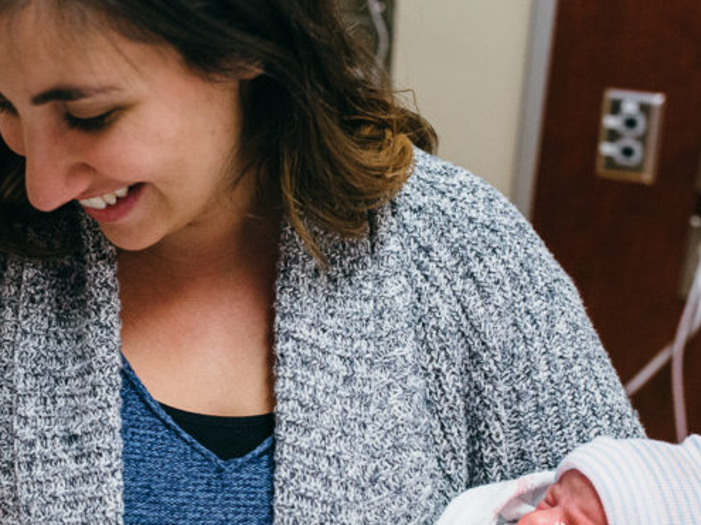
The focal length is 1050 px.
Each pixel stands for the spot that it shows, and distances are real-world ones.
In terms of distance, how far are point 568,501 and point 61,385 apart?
1.61ft

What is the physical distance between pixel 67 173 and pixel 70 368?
0.23 metres

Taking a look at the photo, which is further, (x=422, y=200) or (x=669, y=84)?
(x=669, y=84)

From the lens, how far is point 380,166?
105cm

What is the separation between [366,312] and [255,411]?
0.15 meters

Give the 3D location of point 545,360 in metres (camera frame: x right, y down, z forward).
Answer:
(0.19, 0.10, 1.09)

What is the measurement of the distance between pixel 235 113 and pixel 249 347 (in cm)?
24

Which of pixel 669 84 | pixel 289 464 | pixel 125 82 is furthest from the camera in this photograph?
pixel 669 84

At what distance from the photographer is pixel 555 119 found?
6.66ft

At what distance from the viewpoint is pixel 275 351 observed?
1.03 meters

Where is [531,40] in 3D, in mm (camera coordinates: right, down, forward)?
(328, -408, 1986)

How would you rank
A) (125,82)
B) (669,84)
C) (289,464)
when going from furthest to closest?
(669,84), (289,464), (125,82)

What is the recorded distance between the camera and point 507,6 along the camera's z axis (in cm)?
199

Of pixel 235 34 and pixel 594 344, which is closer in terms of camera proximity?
pixel 235 34

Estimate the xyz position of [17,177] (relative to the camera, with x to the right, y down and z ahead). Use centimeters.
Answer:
(-33, -8, 100)

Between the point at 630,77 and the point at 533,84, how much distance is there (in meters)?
0.17

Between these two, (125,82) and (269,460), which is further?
(269,460)

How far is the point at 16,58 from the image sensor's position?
2.65 feet

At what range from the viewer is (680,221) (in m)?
2.03

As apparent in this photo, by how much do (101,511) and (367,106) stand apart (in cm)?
48

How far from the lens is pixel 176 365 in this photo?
41.0 inches

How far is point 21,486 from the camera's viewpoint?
972 mm

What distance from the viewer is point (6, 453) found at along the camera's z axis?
0.99 m
